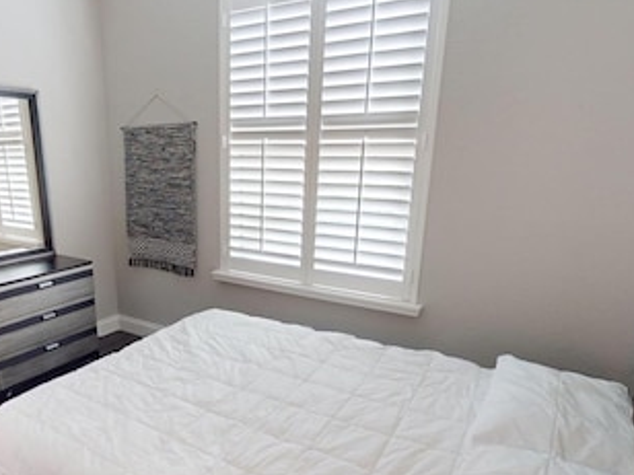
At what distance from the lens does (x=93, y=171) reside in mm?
3480

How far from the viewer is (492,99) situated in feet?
8.17

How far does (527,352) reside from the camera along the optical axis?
2601 millimetres

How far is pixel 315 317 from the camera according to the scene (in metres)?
3.02

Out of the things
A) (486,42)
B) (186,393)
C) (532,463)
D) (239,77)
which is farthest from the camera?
(239,77)

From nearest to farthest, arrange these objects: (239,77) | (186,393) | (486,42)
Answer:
(186,393) → (486,42) → (239,77)

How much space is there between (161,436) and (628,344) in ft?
7.08

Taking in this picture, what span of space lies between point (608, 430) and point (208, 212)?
2.45 m

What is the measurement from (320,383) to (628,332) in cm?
149

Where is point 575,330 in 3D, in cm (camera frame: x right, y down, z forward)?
(119, 46, 251)

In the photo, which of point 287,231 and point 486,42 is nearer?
point 486,42

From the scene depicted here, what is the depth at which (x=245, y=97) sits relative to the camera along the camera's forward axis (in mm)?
2994

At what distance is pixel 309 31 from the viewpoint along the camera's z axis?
2775mm

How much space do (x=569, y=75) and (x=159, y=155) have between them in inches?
94.2

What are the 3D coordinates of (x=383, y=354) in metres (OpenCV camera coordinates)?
(0.27, 0.54, 2.19)

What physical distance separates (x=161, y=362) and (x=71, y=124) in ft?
7.32

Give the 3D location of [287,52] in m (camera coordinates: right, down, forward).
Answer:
(-0.21, -1.05, 2.85)

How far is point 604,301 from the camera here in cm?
245

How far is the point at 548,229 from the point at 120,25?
3.03 m

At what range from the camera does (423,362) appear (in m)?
2.11

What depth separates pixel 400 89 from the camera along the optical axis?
2634 millimetres

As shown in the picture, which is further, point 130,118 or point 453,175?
point 130,118

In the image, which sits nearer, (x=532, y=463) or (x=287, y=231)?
(x=532, y=463)
